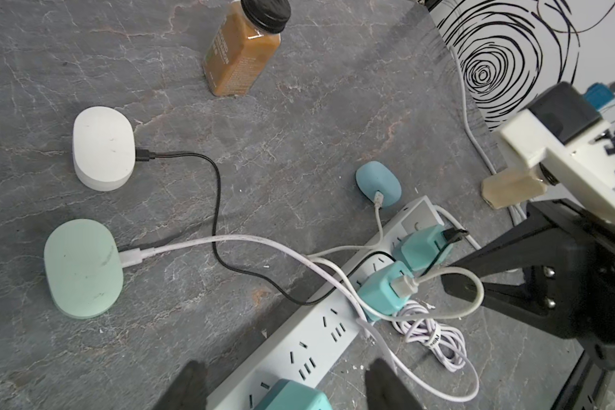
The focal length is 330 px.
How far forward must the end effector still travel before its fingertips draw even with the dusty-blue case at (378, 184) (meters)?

Roughly 0.297 meters

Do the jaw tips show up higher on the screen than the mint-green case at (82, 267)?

No

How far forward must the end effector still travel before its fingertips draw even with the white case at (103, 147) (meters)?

Roughly 0.164 meters

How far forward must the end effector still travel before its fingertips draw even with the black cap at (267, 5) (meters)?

Roughly 0.245 meters

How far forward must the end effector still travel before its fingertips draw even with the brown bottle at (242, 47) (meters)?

Roughly 0.248 meters

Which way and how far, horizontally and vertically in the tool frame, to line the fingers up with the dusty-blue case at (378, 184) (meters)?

Right: 0.115 meters, then down: 0.096 meters

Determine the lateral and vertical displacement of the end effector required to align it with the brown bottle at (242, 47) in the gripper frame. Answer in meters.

Left: 0.036 meters, then up: 0.056 meters

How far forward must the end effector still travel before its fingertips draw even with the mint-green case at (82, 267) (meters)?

Roughly 0.101 meters

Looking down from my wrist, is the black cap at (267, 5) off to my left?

Yes

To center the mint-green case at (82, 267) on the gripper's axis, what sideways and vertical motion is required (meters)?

Left: 0.126 meters, then down: 0.050 meters

